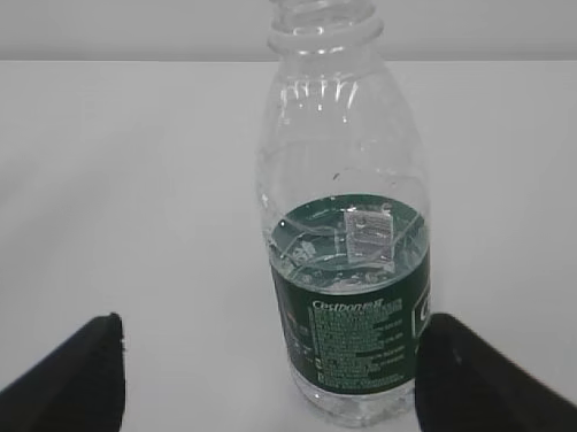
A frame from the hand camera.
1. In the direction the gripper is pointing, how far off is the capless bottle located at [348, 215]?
Roughly 2.6 in.
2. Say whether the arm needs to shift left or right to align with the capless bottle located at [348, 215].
For the capless bottle located at [348, 215], it's right.
